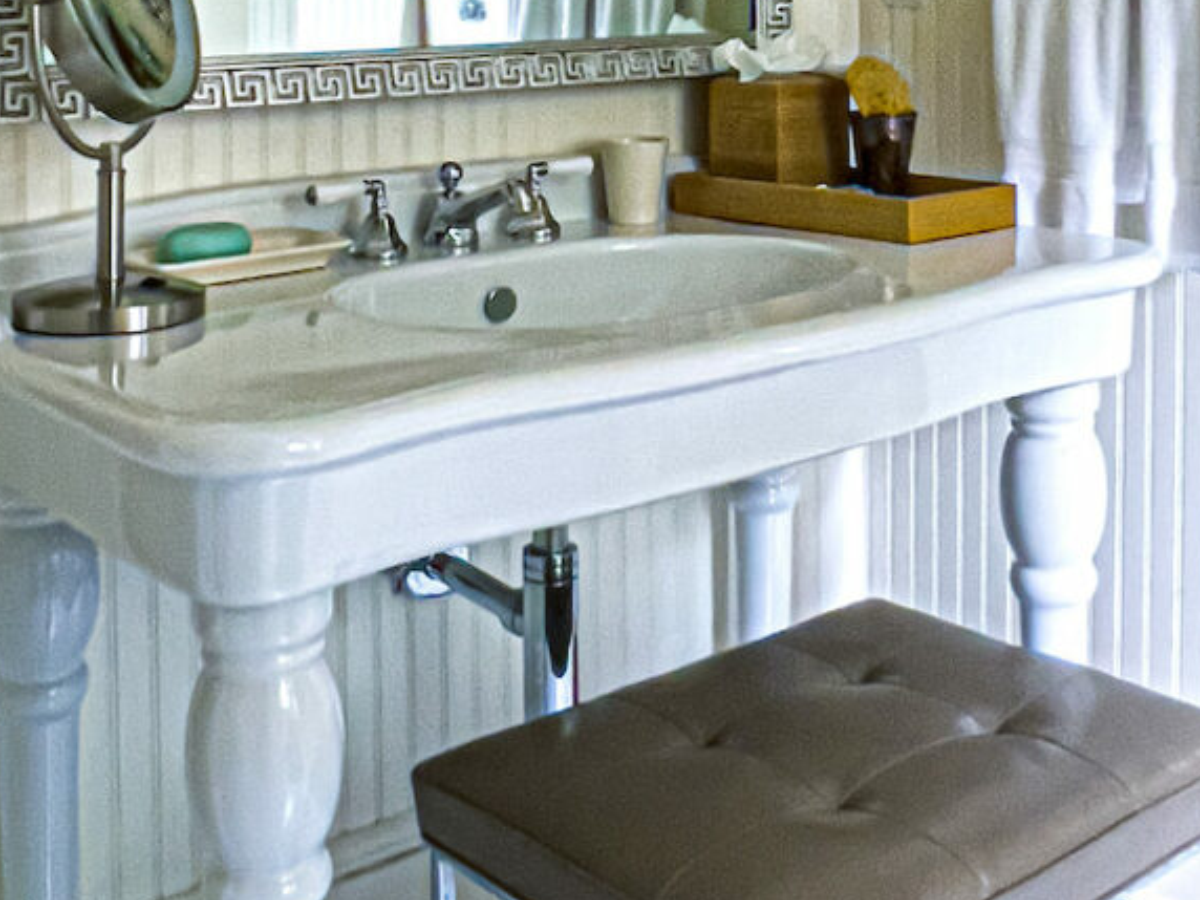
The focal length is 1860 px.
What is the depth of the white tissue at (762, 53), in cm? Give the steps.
Edges: (715, 63), (825, 48)
Real size ≈ 12.4 cm
Size in pixels = √((825 - 715)² + (63 - 48)²) = 111 px
Depth = focal length · real size / size in pixels = 1860 · 12.4 / 111 = 207.8 cm
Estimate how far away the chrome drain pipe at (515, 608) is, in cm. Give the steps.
Edges: (540, 530), (539, 716)
Real size ≈ 17.3 cm
Size in pixels = √((540 - 539)² + (716 - 530)²) = 186 px
Depth = focal length · real size / size in pixels = 1860 · 17.3 / 186 = 173.0 cm
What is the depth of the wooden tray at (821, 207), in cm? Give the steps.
Edges: (670, 207), (1014, 209)
Real size ≈ 34.1 cm
Size in pixels = √((1014 - 670)² + (209 - 207)²) = 344 px
Depth = focal length · real size / size in pixels = 1860 · 34.1 / 344 = 184.4 cm
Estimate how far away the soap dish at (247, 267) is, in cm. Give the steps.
Edges: (137, 252), (343, 252)
Real size ≈ 18.4 cm
Size in pixels = 343 - 137 = 206 px
Depth = focal length · real size / size in pixels = 1860 · 18.4 / 206 = 166.1 cm
